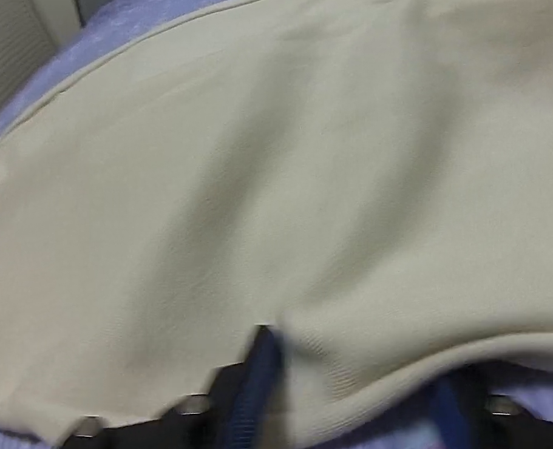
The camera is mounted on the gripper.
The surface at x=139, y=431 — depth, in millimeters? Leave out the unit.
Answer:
75
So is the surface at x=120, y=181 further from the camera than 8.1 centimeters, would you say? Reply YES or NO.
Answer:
YES
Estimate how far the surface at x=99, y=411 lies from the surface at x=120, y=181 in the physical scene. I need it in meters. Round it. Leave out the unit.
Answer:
0.11
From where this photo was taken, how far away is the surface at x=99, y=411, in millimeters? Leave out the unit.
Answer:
117
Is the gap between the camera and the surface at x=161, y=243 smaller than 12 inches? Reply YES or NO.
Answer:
YES
